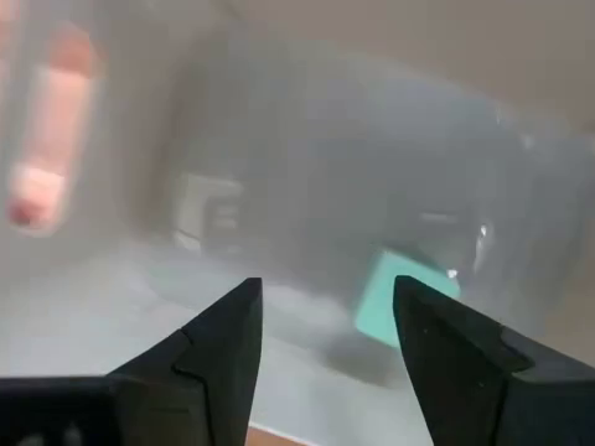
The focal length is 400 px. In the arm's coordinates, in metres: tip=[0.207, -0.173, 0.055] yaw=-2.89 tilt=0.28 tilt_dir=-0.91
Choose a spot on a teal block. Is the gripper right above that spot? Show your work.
Teal block: pixel (396, 265)
Where the gripper would land: (338, 251)
Gap right in the picture ~ 0.022 m
Gap up in the picture ~ -0.002 m
Picture right, in the arm's axes = (cos(yaw), sin(yaw)) = (cos(-2.89), sin(-2.89)) = (-0.969, -0.249)
Picture up, in the arm's axes = (-sin(yaw), cos(yaw)) = (0.249, -0.969)
Move = gap right * picture right + gap up * picture up = 0.022 * (-0.969, -0.249) + (-0.002) * (0.249, -0.969) = (-0.022, -0.004) m
Target = tip + move = (0.207, -0.173) + (-0.022, -0.004) = (0.185, -0.177) m
Distance to move = sqrt((-0.022)**2 + (-0.004)**2) = 0.022 m
Lined up (within 0.02 m)? 0.022 >= 0.02, so no
